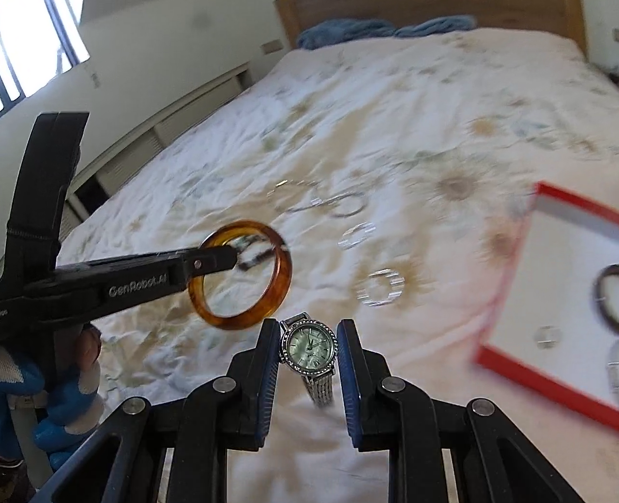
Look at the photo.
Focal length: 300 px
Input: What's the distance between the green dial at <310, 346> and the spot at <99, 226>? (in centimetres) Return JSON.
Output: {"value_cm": 83.6}
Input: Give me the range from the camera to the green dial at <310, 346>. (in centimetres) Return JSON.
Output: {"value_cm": 11.1}
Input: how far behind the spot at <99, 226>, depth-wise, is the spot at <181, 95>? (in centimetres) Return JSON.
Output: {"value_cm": 87.3}
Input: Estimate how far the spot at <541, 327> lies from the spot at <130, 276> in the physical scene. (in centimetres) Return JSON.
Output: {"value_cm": 29.1}
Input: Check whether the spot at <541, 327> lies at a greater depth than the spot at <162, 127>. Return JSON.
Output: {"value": false}
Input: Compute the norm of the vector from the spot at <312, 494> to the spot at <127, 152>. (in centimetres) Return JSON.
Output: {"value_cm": 174.5}
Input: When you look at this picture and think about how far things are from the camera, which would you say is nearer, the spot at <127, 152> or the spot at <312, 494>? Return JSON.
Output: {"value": "spot at <312, 494>"}
